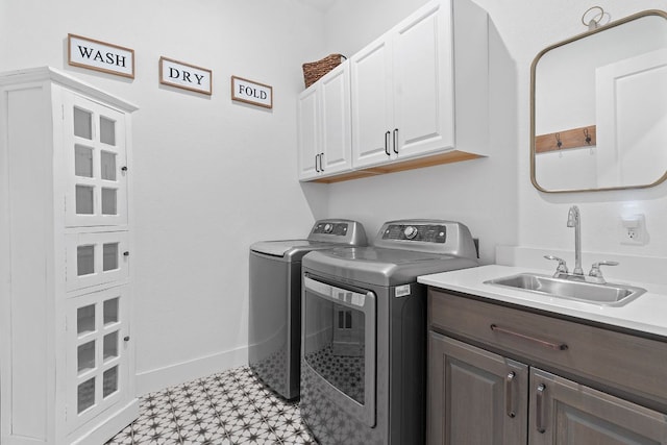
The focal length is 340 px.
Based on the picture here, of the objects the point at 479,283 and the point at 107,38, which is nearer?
the point at 479,283

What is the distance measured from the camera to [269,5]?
2.71 metres

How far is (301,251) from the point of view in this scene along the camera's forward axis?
2041mm

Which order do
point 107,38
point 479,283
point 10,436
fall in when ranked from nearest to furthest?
point 479,283, point 10,436, point 107,38

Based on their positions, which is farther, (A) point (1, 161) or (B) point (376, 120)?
(B) point (376, 120)

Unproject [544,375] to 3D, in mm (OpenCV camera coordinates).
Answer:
(631, 458, 1022)

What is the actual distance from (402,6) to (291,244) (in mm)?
1767

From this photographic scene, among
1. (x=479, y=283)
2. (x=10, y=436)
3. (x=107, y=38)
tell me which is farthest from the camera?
(x=107, y=38)

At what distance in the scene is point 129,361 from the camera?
1.85 m

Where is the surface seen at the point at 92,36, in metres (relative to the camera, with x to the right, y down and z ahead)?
(-1.42, -1.09, 2.01)

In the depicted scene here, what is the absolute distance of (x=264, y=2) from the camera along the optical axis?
2.68 meters

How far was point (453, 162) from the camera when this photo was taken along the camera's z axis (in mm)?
2008

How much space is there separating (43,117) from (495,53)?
216 cm

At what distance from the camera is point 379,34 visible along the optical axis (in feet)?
8.18

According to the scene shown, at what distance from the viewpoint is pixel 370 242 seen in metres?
2.58

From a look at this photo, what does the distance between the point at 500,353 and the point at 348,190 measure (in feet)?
6.14

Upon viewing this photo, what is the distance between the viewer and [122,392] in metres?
1.81

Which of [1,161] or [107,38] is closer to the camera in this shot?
[1,161]

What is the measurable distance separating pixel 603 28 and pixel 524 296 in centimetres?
120

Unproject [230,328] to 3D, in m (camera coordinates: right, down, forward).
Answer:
(-0.76, 0.79, 2.53)

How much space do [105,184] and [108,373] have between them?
3.16 ft

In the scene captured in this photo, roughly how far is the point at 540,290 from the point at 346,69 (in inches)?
68.8

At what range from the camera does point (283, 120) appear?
2.78 m
